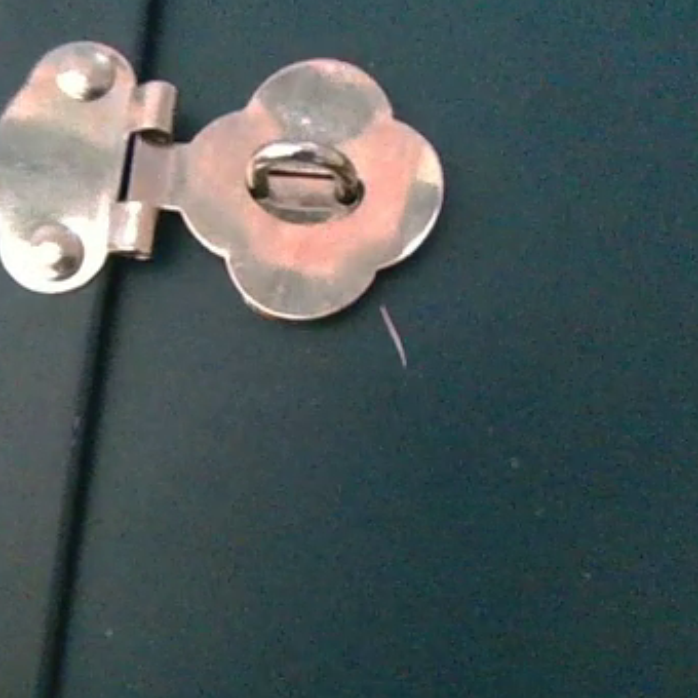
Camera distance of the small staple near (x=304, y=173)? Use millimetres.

77 mm

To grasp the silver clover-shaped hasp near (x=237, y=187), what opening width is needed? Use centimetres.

2.1 cm

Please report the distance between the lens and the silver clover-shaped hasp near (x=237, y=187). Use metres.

0.076 m

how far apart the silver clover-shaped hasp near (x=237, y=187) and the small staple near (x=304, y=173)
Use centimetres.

0.7 cm

